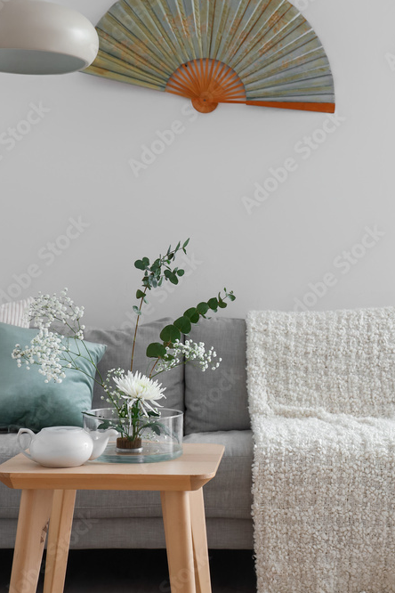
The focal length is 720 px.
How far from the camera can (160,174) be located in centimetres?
290

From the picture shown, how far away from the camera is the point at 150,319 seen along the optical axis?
114 inches

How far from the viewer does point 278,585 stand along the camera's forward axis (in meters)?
2.00

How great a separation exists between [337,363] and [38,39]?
1491 millimetres

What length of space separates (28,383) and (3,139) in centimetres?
112

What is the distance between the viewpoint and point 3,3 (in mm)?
1615

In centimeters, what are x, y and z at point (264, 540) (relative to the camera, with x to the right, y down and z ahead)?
(19, 68, 201)

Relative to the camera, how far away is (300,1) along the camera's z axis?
2864 mm

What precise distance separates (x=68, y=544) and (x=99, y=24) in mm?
1992

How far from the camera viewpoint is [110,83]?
291 centimetres

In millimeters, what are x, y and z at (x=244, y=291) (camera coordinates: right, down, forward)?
(188, -19, 2884)

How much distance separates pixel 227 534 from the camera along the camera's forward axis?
2081mm

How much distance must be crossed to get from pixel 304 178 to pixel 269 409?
0.98 meters

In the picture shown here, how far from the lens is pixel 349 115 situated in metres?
2.86

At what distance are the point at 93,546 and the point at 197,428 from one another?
582 millimetres

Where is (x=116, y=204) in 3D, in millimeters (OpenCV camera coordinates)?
(-322, -369, 2913)

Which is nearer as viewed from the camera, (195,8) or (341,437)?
(341,437)

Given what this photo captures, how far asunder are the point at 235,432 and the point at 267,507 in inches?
18.1

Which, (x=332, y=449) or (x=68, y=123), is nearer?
(x=332, y=449)

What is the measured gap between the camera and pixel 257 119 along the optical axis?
9.45 feet

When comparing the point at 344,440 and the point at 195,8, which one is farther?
the point at 195,8
